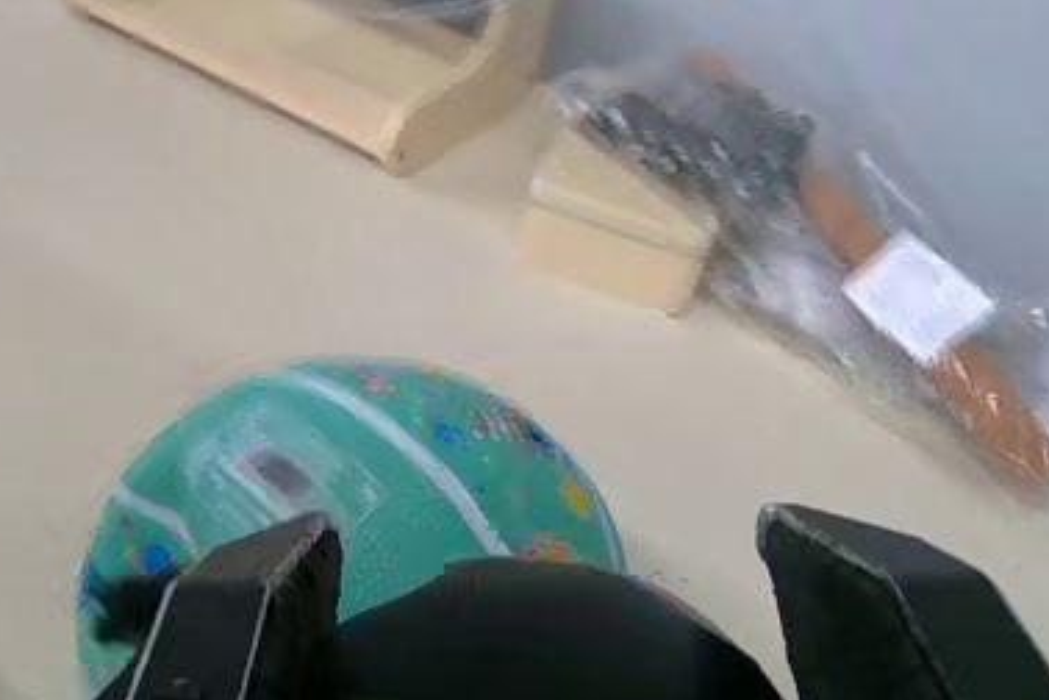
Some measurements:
What width must the gripper clear to close on the white label at <908, 290>?
Answer:
63 mm.
